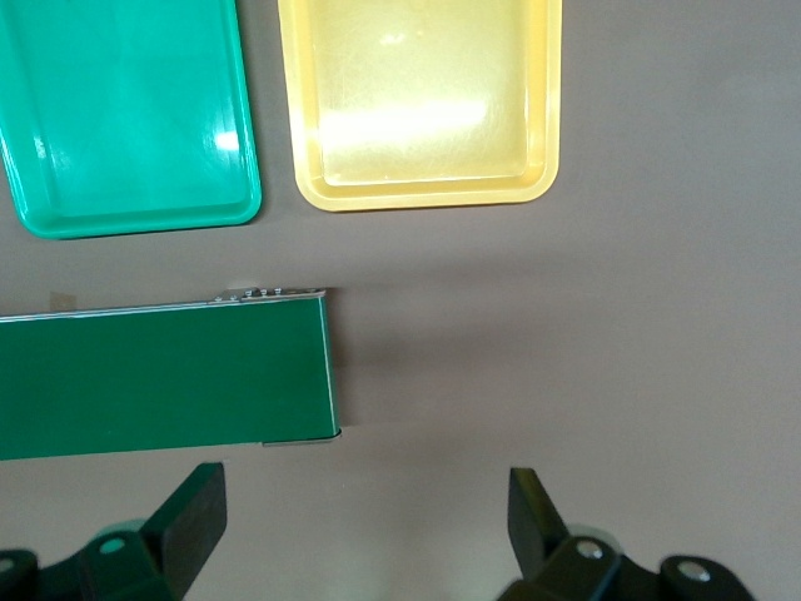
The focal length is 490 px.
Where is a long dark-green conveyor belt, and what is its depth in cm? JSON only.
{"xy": [163, 376], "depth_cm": 48.9}
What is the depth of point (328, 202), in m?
0.492
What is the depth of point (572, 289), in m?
0.545
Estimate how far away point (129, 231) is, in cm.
50.4
